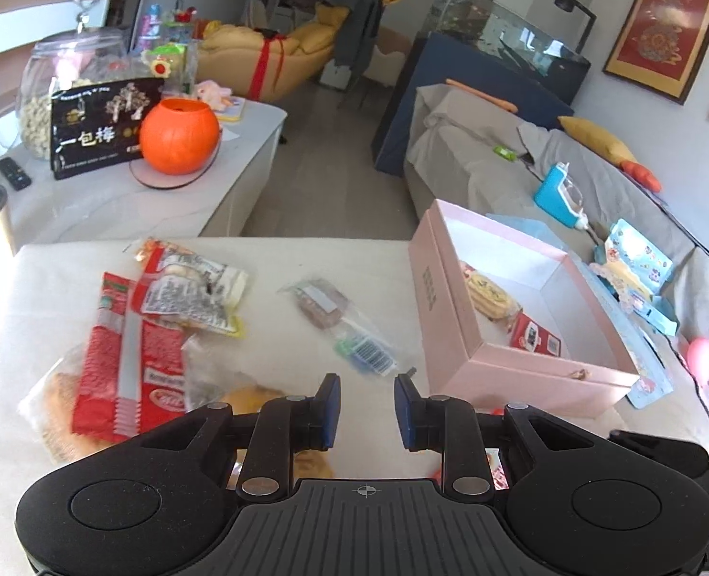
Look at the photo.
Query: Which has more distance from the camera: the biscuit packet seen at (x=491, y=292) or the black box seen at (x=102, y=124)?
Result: black box
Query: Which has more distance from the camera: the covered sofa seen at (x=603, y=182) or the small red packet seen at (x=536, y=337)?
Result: covered sofa
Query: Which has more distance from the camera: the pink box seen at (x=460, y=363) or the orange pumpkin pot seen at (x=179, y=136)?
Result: orange pumpkin pot
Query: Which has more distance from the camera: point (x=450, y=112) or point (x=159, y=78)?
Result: point (x=450, y=112)
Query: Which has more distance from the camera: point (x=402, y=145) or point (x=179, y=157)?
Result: point (x=402, y=145)
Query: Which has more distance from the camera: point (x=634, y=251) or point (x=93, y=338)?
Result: point (x=634, y=251)
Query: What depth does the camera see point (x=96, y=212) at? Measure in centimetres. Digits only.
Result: 43.9
